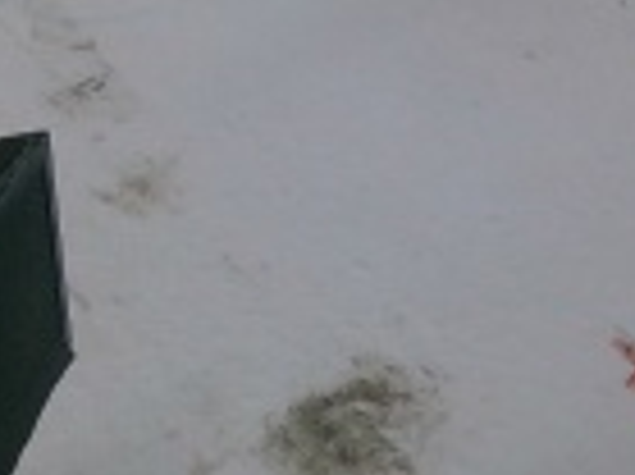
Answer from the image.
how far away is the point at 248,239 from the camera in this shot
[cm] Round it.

21 cm from the camera.

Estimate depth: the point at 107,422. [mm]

Roughly 176 mm.

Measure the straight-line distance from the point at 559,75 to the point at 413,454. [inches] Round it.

My estimate is 5 in.

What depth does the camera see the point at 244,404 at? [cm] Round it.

The point at 244,404 sits about 18 cm away.

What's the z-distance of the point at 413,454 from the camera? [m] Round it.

The depth is 0.17 m.

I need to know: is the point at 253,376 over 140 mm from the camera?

Yes.

